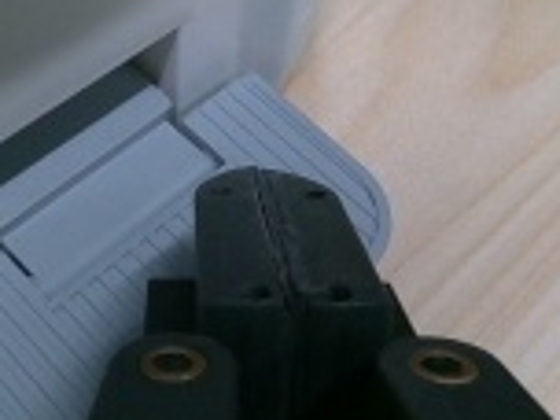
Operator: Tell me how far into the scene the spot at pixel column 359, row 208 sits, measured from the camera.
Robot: 119 mm
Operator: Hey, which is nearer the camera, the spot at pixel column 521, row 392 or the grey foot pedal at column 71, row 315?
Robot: the spot at pixel column 521, row 392
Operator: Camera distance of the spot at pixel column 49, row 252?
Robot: 111 mm
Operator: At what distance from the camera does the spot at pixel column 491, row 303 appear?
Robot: 130 mm
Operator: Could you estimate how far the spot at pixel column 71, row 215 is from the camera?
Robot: 115 mm
